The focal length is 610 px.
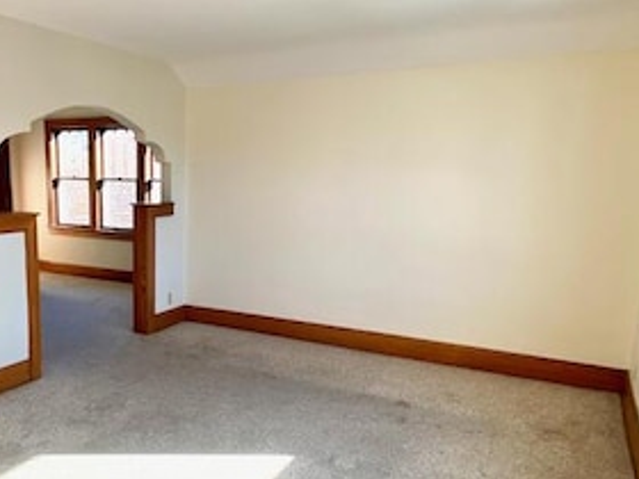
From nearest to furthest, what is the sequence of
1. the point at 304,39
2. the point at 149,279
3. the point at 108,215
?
the point at 304,39
the point at 149,279
the point at 108,215

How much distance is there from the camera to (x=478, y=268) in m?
4.64

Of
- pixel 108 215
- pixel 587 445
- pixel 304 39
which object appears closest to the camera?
pixel 587 445

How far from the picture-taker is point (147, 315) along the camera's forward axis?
16.4 ft

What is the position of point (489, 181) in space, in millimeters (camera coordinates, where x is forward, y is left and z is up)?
(4567, -1078, 370)

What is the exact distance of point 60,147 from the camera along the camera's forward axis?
23.9ft

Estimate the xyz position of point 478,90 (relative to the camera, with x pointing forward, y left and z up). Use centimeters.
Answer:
(454, -98, 98)

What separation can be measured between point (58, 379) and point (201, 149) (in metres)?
2.44

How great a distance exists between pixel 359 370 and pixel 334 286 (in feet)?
2.71

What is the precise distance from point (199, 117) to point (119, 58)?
107 centimetres

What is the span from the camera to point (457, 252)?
4690 mm

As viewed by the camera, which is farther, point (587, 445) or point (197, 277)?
point (197, 277)

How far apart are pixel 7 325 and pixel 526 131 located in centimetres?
356

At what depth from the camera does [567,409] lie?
157 inches

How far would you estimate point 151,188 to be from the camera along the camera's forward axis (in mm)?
6828

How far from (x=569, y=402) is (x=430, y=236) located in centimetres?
140

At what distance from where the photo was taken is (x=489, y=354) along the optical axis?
462 centimetres

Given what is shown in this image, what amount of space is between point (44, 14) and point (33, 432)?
2.35 m

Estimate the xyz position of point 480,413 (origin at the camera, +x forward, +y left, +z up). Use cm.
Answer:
(382, -89, -104)

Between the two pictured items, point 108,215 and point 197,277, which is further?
point 108,215

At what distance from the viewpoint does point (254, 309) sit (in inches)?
210

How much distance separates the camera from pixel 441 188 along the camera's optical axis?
4684mm
